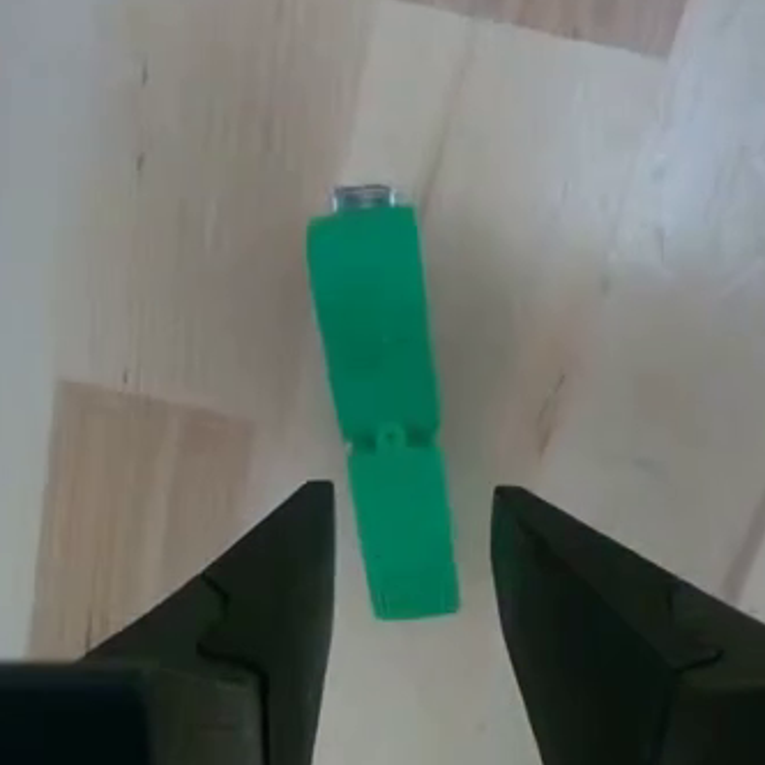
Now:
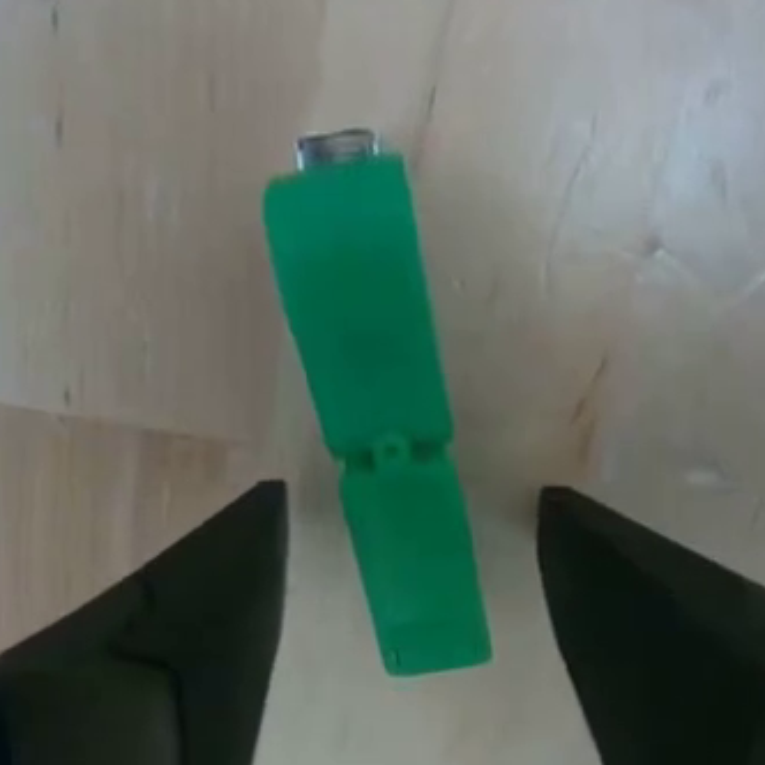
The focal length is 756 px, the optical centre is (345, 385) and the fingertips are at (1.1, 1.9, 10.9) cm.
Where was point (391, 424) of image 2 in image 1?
[392, 416]
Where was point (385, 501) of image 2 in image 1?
[383, 476]
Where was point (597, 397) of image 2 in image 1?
[557, 404]
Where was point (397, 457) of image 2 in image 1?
[395, 442]
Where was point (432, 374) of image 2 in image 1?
[427, 375]
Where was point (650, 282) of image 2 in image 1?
[602, 315]
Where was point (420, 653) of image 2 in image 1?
[402, 600]
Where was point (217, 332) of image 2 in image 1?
[254, 333]
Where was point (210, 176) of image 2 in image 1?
[261, 204]
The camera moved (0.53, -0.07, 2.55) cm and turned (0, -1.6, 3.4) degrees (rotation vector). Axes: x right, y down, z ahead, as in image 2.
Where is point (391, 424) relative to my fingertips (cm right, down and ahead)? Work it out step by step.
In image 1: (392, 416)
Lens distortion: small
With the camera's turn undone = (392, 416) rotated by (0, 1.6, -3.4) degrees = (415, 413)
Parallax in x = 415 − 391 = 24 px
Pixels from centre = 415 − 345 = 70 px
Depth = (focal length × move right − pixels from centre × move ahead) / parallax = (756 × 0.53 − 70 × 2.55) / 24 = (400.68 − 178.5) / 24 = 222.18 / 24 = 9.3 cm
Right of the camera = (x − centre x) × depth / focal length = (391 − 345) × 9.3 / 756 = 0.6 cm
Down from the camera = (y − centre y) × depth / focal length = (424 − 385) × 9.3 / 756 = 0.5 cm
Offset = (right, down, depth) − fingertips = (0.6, 0.5, 9.3) − (1.1, 1.9, 10.9) = (-0.5, -1.4, -1.6) cm
Would the fingertips close on that exact spot? no
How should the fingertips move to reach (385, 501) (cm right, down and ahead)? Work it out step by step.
In image 1: (383, 476)
Lens distortion: small
With the camera's turn undone = (383, 476) rotated by (0, 1.6, -3.4) degrees = (410, 473)
Parallax in y = 473 − 501 = -28 px
Pixels from centre = 473 − 385 = 88 px
Depth = (focal length × move down − pixels from centre × move ahead) / parallax = (756 × (-0.07) − 88 × 2.55) / (-28) = (-52.92 − 224.4) / (-28) = -277.32 / (-28) = 9.9 cm
Right of the camera = (x − centre x) × depth / focal length = (385 − 345) × 9.9 / 756 = 0.5 cm
Down from the camera = (y − centre y) × depth / focal length = (501 − 385) × 9.9 / 756 = 1.5 cm
Offset = (right, down, depth) − fingertips = (0.5, 1.5, 9.9) − (1.1, 1.9, 10.9) = (-0.6, -0.4, -1.0) cm
Would the fingertips close on that exact spot? yes
